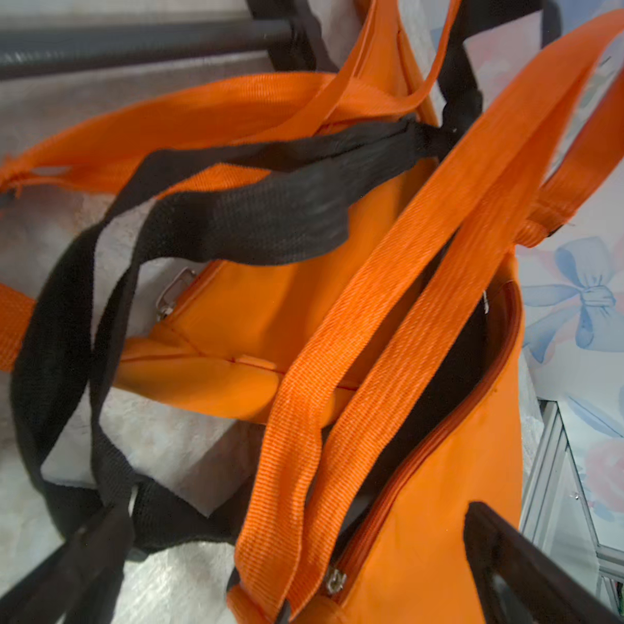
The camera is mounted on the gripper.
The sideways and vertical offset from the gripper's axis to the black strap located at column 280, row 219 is 6 mm to the left and 66 mm up.
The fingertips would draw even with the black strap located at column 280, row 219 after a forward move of 43 mm.
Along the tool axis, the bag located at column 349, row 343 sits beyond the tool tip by 59 mm.
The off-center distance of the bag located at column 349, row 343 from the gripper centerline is 20 mm to the right.
